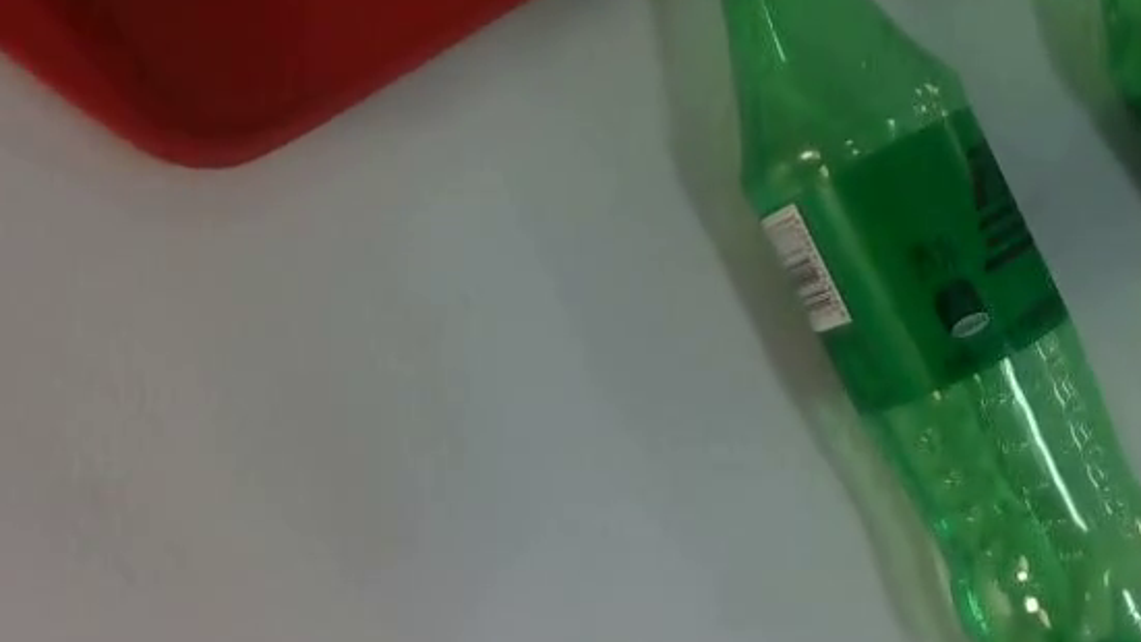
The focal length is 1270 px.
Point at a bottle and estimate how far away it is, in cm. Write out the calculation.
Location: (872, 179)
Edges: (820, 336), (1028, 234)
Apparent span = sqrt((1028 - 820)^2 + (336 - 234)^2) = 232 px
Real span ≈ 5.7 cm
Depth = focal length * real span / apparent span = 1270 * 5.7 / 232 = 31.2 cm
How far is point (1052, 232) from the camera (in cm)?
39.0
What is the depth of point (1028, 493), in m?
0.328
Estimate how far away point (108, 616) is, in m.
0.298
